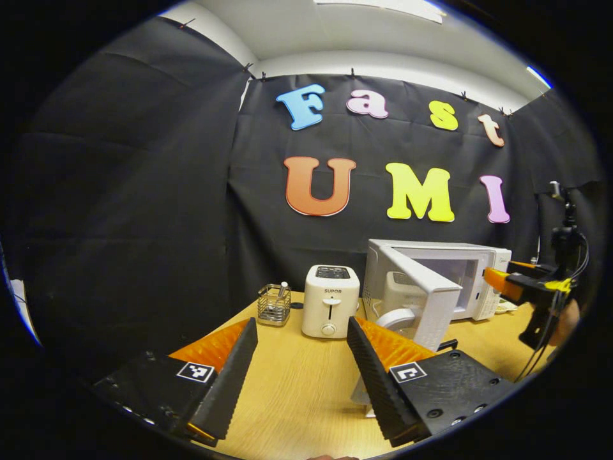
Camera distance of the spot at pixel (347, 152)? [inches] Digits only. 34.2
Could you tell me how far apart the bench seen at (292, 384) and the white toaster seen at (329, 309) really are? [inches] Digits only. 7.9
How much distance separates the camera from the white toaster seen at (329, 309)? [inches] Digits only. 15.9
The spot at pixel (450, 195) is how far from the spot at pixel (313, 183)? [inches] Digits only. 25.9
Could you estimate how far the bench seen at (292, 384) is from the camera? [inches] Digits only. 9.6
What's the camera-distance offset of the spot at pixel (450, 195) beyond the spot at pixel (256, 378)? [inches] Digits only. 21.1
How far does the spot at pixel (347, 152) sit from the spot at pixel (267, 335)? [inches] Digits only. 34.2
